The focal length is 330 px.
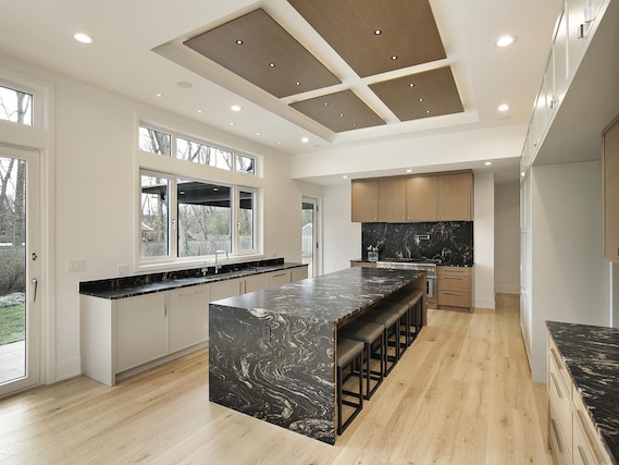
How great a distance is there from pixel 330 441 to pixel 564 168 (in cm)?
297

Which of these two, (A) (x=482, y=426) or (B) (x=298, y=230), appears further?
(B) (x=298, y=230)

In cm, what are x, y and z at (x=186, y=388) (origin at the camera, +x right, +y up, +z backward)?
(-112, -142, -309)

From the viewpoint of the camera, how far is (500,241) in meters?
7.44

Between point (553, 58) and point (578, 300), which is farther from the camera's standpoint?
point (578, 300)

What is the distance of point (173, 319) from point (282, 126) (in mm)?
2909

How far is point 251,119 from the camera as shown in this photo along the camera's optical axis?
449 centimetres

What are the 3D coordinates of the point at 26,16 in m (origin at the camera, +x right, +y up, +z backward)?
(-2.01, 1.53, -2.45)

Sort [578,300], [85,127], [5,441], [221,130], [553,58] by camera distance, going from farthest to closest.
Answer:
[221,130] > [85,127] > [578,300] > [5,441] > [553,58]

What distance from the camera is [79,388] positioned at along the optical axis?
10.2 feet

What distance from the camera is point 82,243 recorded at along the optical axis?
11.3 ft

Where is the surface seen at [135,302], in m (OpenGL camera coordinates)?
(-1.70, -0.68, -3.34)

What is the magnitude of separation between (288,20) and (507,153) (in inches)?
143

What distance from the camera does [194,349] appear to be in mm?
4044

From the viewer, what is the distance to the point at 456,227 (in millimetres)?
6221

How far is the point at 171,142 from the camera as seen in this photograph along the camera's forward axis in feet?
14.6

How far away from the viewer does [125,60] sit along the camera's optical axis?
9.94 ft

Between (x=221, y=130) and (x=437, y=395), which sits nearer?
(x=437, y=395)

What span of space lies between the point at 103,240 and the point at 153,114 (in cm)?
160

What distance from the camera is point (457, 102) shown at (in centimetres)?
401

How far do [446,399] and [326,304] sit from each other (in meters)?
1.33

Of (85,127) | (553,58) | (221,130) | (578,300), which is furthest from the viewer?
(221,130)

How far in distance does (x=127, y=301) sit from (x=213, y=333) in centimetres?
113
